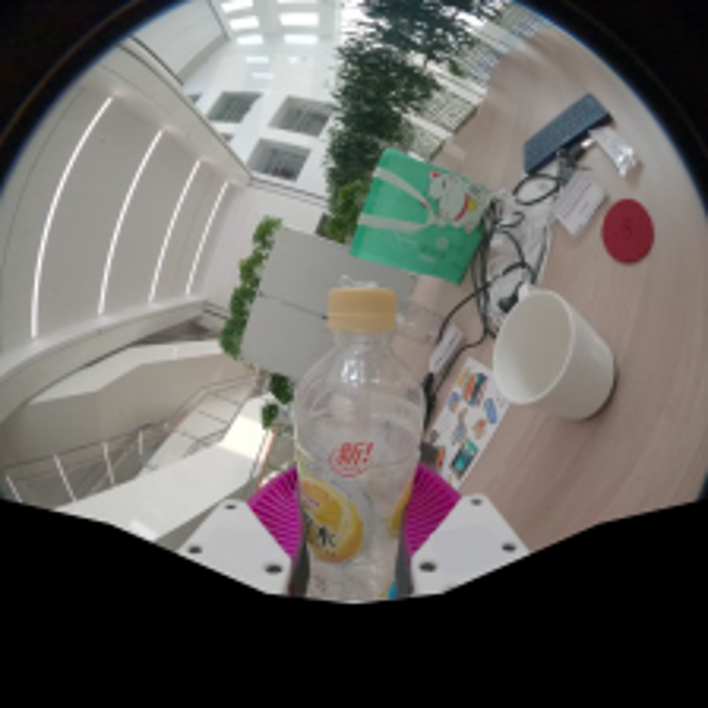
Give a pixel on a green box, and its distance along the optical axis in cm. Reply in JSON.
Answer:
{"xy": [393, 216], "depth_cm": 49.1}

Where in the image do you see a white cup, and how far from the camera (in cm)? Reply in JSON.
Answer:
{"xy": [545, 346], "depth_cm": 20.5}

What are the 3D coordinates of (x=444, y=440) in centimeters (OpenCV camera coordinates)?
(14.6, 14.4, 41.9)

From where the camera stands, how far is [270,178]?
7.442 m

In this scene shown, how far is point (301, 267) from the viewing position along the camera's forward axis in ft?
9.229

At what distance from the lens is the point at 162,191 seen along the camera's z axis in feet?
16.349

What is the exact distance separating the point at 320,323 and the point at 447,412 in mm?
2619

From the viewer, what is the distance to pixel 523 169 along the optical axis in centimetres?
37.4

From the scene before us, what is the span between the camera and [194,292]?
27.476ft

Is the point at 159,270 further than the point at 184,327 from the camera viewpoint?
No

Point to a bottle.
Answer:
[349, 444]

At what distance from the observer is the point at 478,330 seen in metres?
0.437

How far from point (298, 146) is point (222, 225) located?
3.721 metres

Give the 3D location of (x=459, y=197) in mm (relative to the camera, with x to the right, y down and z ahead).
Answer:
(208, -305, 454)

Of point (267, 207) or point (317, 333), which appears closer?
point (317, 333)

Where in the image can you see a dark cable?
(516, 263)

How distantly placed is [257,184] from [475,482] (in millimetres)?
9990

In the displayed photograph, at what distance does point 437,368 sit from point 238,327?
2.954m

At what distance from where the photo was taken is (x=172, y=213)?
19.108 ft

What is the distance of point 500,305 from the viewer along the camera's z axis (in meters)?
0.352

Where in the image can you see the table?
[608,444]

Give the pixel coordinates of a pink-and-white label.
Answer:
(342,466)

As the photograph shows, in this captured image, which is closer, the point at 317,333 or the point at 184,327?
the point at 317,333
